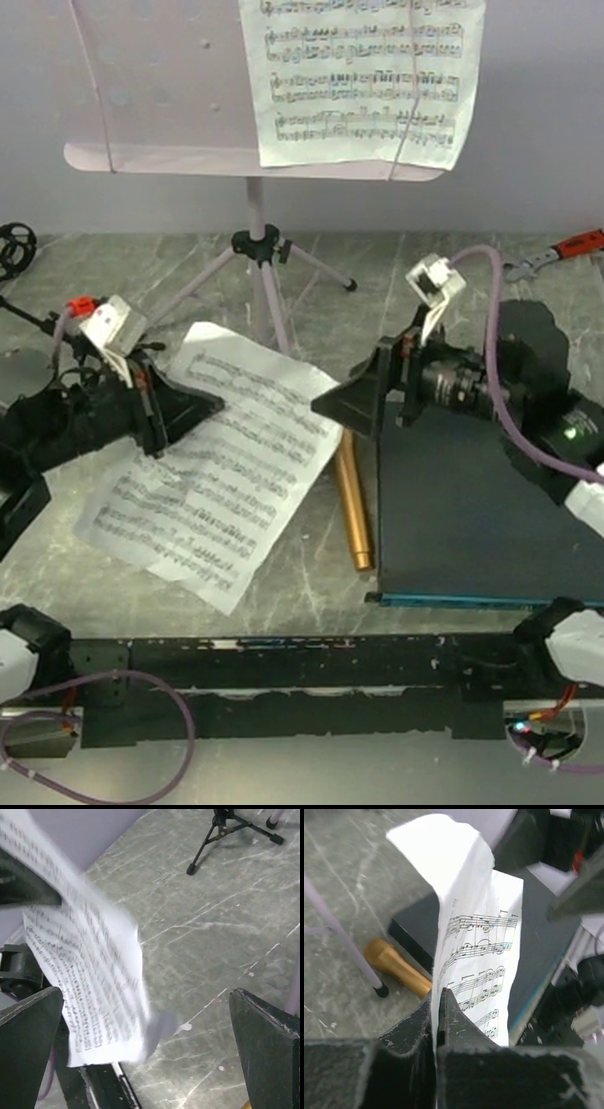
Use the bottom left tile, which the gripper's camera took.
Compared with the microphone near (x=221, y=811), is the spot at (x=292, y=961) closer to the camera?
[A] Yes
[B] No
A
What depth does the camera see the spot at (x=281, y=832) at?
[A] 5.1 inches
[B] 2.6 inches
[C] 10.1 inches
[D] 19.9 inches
D
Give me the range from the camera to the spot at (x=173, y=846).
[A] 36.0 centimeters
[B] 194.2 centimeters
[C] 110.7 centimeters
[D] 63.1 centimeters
D
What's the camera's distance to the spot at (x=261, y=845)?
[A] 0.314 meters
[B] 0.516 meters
B
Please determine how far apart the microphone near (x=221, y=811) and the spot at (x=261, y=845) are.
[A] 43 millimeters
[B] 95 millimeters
B
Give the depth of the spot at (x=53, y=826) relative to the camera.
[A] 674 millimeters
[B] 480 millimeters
A
